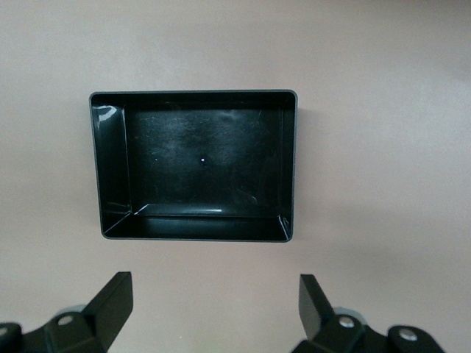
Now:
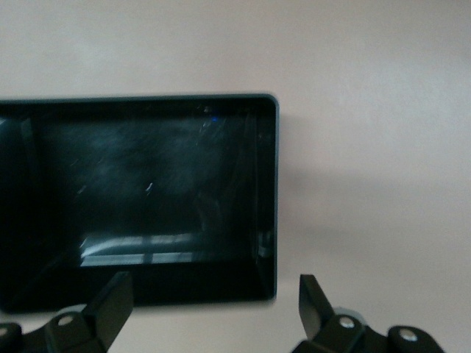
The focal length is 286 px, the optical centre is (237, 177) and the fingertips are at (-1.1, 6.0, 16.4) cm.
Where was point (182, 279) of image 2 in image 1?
[224, 225]
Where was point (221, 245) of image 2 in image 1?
[253, 205]
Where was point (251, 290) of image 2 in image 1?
[274, 234]
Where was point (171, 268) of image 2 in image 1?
[215, 218]
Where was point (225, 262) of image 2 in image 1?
[255, 218]
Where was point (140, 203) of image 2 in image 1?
[196, 170]
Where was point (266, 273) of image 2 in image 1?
[285, 224]
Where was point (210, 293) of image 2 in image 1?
[244, 234]
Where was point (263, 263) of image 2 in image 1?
[284, 218]
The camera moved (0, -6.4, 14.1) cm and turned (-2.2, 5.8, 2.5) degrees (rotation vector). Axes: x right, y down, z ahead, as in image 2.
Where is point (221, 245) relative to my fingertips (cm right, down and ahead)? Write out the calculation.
Same point in image 1: (253, 205)
Lens distortion: small
With the camera's turn undone = (253, 205) rotated by (2.2, -5.8, -2.5) degrees = (225, 194)
Shift in y = 194 - 245 = -51 px
Pixels from centre = 194 - 177 = 17 px
Depth = (focal length * move down - pixels from centre * move ahead) / shift = (286 * (-6.4) - 17 * 14.1) / (-51) = (-1830.4 - 239.7) / (-51) = -2070.1 / (-51) = 40.6 cm
Right of the camera = (x - centre x) * depth / focal length = (221 - 237) * 40.6 / 286 = -2.3 cm
Down from the camera = (y - centre y) * depth / focal length = (245 - 177) * 40.6 / 286 = 9.7 cm
Offset = (right, down, depth) - fingertips = (-2.3, 9.7, 40.6) - (-1.1, 6.0, 16.4) = (-1.2, 3.7, 24.2) cm
Would the fingertips close on that exact spot? no
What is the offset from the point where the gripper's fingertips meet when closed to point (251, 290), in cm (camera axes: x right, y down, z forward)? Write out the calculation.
Same point in image 1: (274, 234)
Lens distortion: small
With the camera's turn undone = (274, 234) rotated by (2.2, -5.8, -2.5) degrees = (247, 221)
Shift in y = 221 - 290 = -69 px
Pixels from centre = 221 - 177 = 44 px
Depth = (focal length * move down - pixels from centre * move ahead) / shift = (286 * (-6.4) - 44 * 14.1) / (-69) = (-1830.4 - 620.4) / (-69) = -2450.8 / (-69) = 35.5 cm
Right of the camera ~ 1.7 cm
Down from the camera ~ 14.2 cm
Offset = (right, down, depth) - fingertips = (1.7, 14.2, 35.5) - (-1.1, 6.0, 16.4) = (2.8, 8.2, 19.1) cm
Would the fingertips close on that exact spot? no
